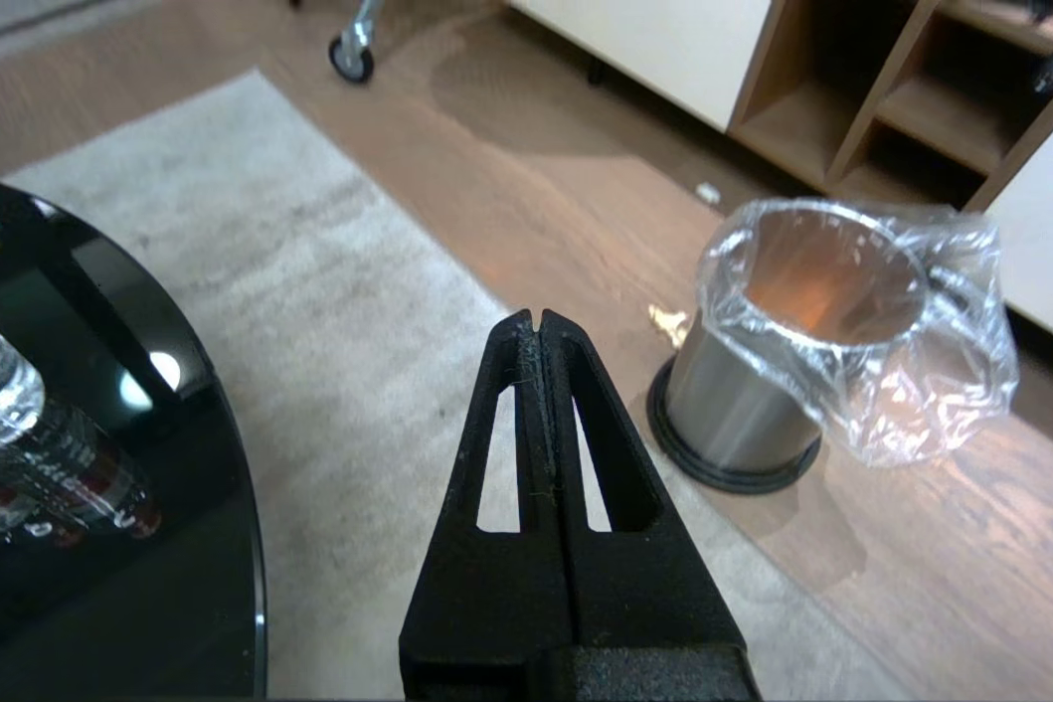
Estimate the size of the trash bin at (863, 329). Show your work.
Actual size: about 34.9 cm
Opposite edges: (668, 361), (1001, 308)
Size in pixels = sqrt((1001 - 668)^2 + (361 - 308)^2) = 337 px
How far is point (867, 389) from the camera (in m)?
0.59
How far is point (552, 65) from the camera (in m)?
1.39
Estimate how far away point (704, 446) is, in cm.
82.8
